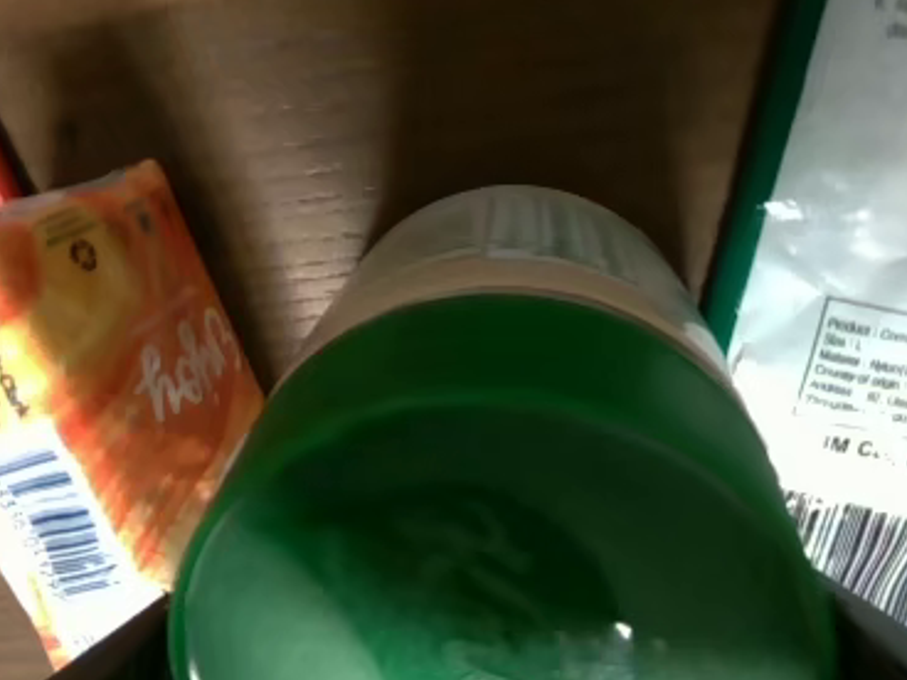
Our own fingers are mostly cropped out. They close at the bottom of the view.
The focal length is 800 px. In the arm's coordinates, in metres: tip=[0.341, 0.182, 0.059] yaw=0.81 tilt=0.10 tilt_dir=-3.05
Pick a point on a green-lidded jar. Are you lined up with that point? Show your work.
Green-lidded jar: pixel (506, 612)
Where the gripper would land: (471, 654)
Offset right in the picture ≈ 0.005 m
Offset up in the picture ≈ 0.018 m
Picture right, in the arm's axes = (cos(yaw), sin(yaw)) = (cos(0.81), sin(0.81)) = (0.689, 0.724)
Picture up, in the arm's axes = (-sin(yaw), cos(yaw)) = (-0.724, 0.689)
Move = offset right × picture right + offset up × picture up = 0.005 × (0.689, 0.724) + 0.018 × (-0.724, 0.689) = (-0.010, 0.016) m
Target = tip + move = (0.341, 0.182) + (-0.010, 0.016) = (0.331, 0.198) m
Distance to move = √((-0.010)² + 0.016²) = 0.019 m
Lined up (within 0.02 m)? 0.019 < 0.02, so yes
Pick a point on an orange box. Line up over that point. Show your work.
Orange box: pixel (40, 323)
Where the gripper would land: (471, 654)
Offset right in the picture ≈ -0.060 m
Offset up in the picture ≈ 0.033 m
Picture right, in the arm's axes = (cos(yaw), sin(yaw)) = (cos(0.81), sin(0.81)) = (0.689, 0.724)
Picture up, in the arm's axes = (-sin(yaw), cos(yaw)) = (-0.724, 0.689)
Move = offset right × picture right + offset up × picture up = -0.060 × (0.689, 0.724) + 0.033 × (-0.724, 0.689) = (-0.065, -0.021) m
Target = tip + move = (0.341, 0.182) + (-0.065, -0.021) = (0.276, 0.161) m
Distance to move = √((-0.065)² + (-0.021)²) = 0.068 m
Lined up already (within 0.02 m)? 0.068 ≥ 0.02, so no
